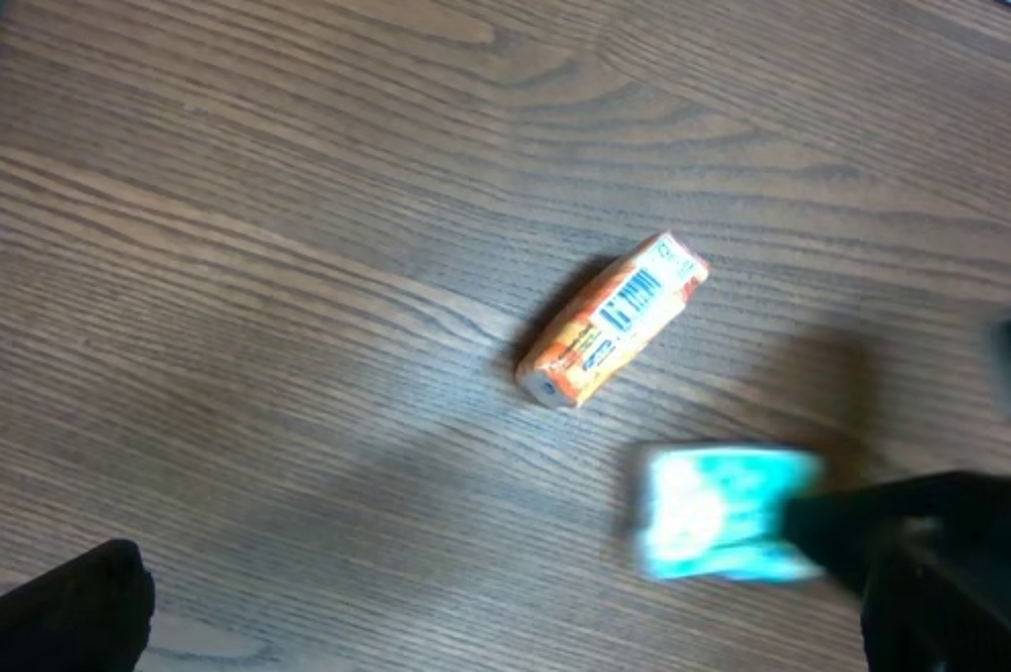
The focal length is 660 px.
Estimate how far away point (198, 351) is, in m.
0.275
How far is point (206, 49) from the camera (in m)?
0.284
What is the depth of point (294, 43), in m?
0.289
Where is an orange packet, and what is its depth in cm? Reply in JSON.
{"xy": [628, 302], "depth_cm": 24.7}
